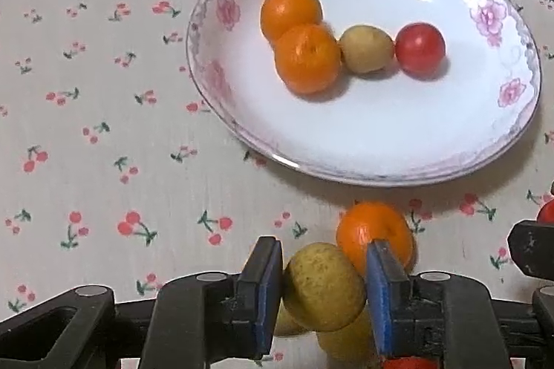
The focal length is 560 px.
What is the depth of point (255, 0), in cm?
31.8
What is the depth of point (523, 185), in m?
0.272
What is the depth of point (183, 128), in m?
0.276
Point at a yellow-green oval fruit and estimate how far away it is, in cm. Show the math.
Position in the image: (321, 281)
Opposite edges: (295, 254), (346, 324)
Size in pixels = √((346 - 295)² + (324 - 254)²) = 87 px
True size ≈ 2.4 cm
Depth = focal length × true size / size in pixels = 560 × 2.4 / 87 = 15.4 cm
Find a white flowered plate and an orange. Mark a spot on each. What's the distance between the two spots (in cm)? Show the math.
White flowered plate: pixel (390, 130), depth ≈ 28.1 cm
Orange: pixel (370, 220), depth ≈ 22.8 cm
Gap across the image ≈ 4.0 cm
Depth gap = 28.1 - 22.8 = 5.3 cm
Straight-line distance = √(gap across the image² + depth gap²) = √(4.0² + 5.3²) = 6.6 cm
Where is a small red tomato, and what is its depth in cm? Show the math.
Position in the image: (419, 47)
Opposite edges: (419, 22), (419, 76)
Size in pixels = 76 - 22 = 54 px
True size ≈ 2.9 cm
Depth = focal length × true size / size in pixels = 560 × 2.9 / 54 = 30.1 cm
